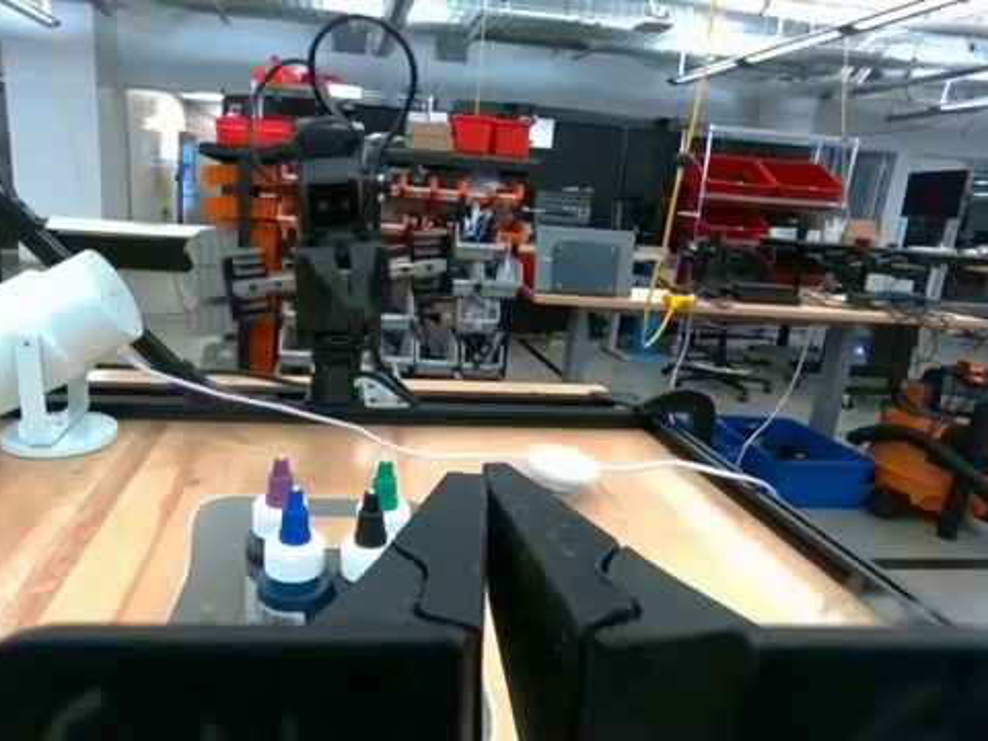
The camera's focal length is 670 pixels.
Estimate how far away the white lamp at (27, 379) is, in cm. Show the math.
Physical span ≈ 16.6 cm
Endpoints: (26, 457), (30, 272)
Apparent span = √((30 - 26)² + (457 - 272)²) = 185 px
Distance = focal length · physical span / apparent span = 670 · 16.6 / 185 = 60.1 cm
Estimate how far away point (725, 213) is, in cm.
374.2
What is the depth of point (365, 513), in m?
0.303
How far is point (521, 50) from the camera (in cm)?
457.6
